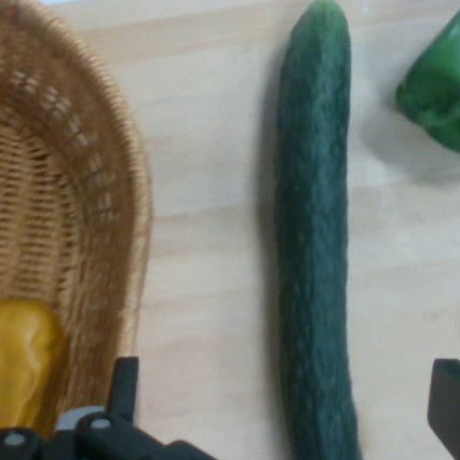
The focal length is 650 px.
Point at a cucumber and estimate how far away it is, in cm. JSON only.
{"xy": [316, 65], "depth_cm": 34.3}
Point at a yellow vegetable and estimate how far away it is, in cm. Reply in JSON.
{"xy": [0, 378], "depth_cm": 30.4}
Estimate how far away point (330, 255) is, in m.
0.331
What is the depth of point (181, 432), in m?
0.350
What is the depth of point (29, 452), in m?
0.119
